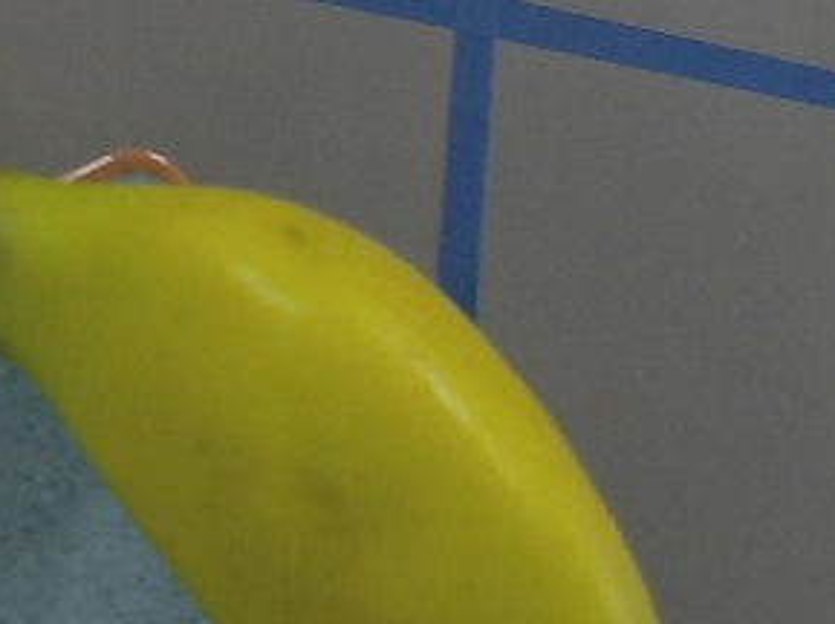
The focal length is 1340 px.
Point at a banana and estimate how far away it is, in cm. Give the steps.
Location: (394, 541)
Opposite edges: (181, 574), (466, 317)
Apparent size = √((466 − 181)² + (574 − 317)²) = 384 px
Real size ≈ 4.0 cm
Depth = focal length × real size / apparent size = 1340 × 4.0 / 384 = 14.0 cm
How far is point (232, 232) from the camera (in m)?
0.145
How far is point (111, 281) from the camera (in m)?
0.143
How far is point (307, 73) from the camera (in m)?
0.284
